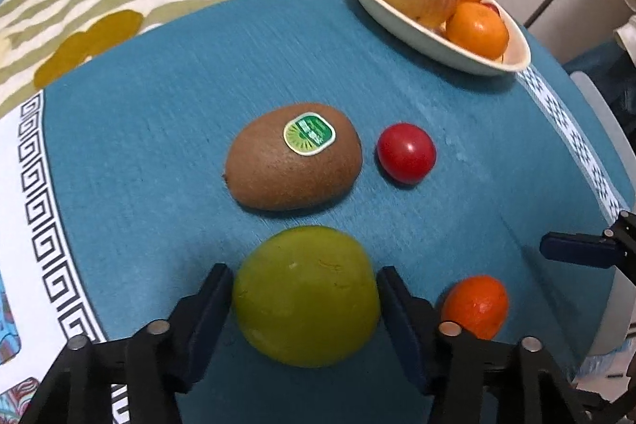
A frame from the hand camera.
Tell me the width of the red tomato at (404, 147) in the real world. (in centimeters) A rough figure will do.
3 centimetres
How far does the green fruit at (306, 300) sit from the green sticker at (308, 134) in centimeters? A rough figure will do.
7 centimetres
